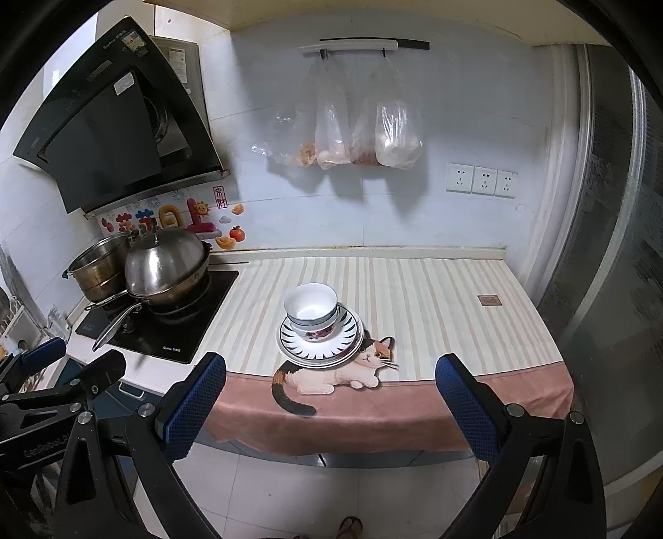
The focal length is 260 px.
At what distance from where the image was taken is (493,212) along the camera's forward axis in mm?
705

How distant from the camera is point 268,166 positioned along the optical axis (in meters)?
0.687

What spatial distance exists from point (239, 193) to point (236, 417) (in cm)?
64.1

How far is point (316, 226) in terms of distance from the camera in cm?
80.7

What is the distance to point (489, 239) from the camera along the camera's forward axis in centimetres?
77.1

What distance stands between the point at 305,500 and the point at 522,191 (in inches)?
57.82

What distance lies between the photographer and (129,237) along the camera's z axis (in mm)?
738

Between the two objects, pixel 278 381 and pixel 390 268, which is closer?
pixel 278 381

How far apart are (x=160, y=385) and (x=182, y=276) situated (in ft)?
0.963

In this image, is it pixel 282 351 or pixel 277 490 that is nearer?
pixel 282 351

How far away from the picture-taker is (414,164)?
65.1 cm

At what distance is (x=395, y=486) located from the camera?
32.84 inches

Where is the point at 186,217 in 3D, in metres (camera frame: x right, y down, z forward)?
(-0.523, -0.235, 0.806)

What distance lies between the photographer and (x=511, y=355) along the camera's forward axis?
495mm

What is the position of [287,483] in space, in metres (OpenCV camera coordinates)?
(-0.192, 0.899, 0.878)

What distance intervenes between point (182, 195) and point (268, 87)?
467mm

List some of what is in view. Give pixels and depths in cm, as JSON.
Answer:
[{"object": "calico cat", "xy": [344, 369], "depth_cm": 52.9}]

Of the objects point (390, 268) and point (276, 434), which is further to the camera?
point (390, 268)
